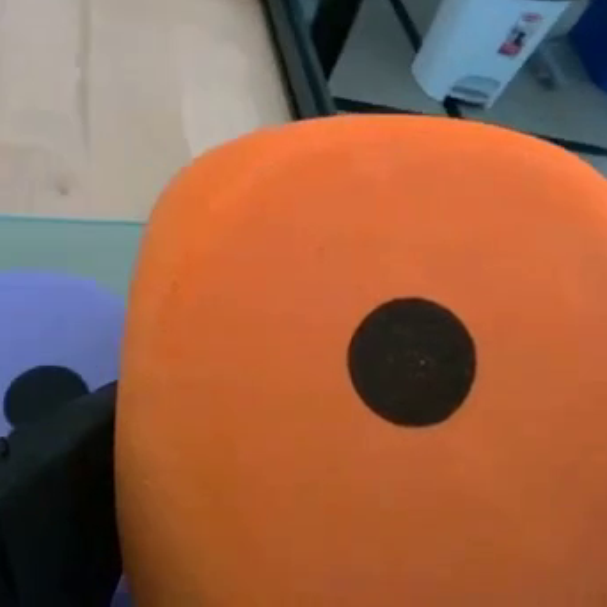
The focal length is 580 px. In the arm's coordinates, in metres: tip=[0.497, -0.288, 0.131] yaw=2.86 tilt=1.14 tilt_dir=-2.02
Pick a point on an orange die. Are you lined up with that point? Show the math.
Orange die: pixel (412, 359)
Going straight down, the gripper lands at: (382, 391)
Error right in the image ≈ -0.013 m, after correcting for the viewing angle (in raw pixels, the point is right of the landing spot)
Error up in the image ≈ -0.019 m, after correcting for the viewing angle (in raw pixels, the point is above the landing spot)
Image right, in the arm's axes = (cos(yaw), sin(yaw)) = (cos(2.86), sin(2.86)) = (-0.961, 0.278)
Image up, in the arm's axes = (-sin(yaw), cos(yaw)) = (-0.278, -0.961)
Move = error right × image right + error up × image up = -0.013 × (-0.961, 0.278) + (-0.019) × (-0.278, -0.961) = (0.018, 0.015) m
Goal = tip + move = (0.497, -0.288) + (0.018, 0.015) = (0.515, -0.273) m
Length of the move = √(0.018² + 0.015²) = 0.023 m
Lined up (within 0.02 m)? 0.023 ≥ 0.02, so no
